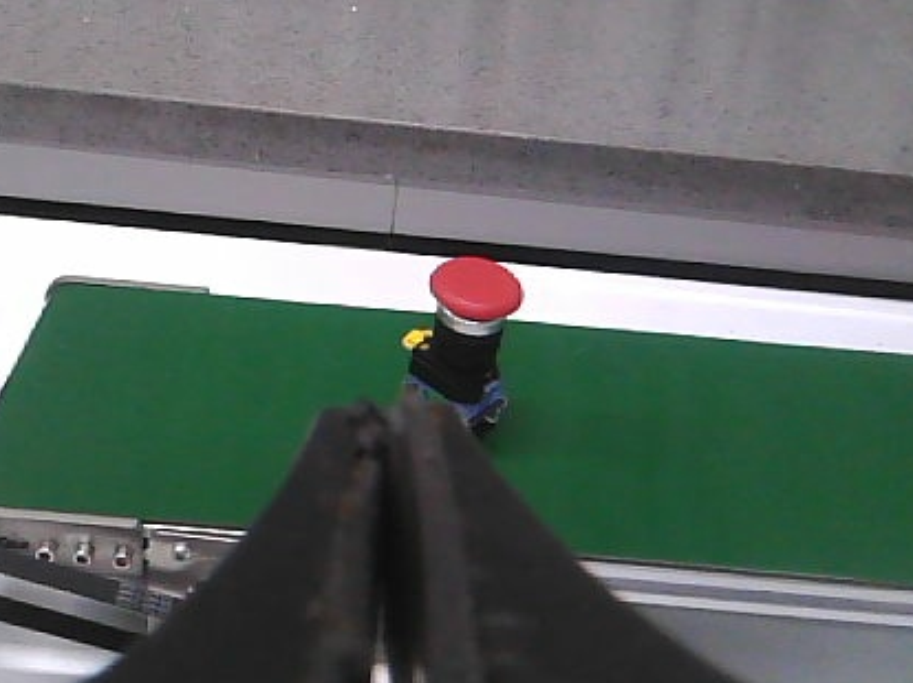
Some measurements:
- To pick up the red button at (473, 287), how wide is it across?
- Around 3.6 cm
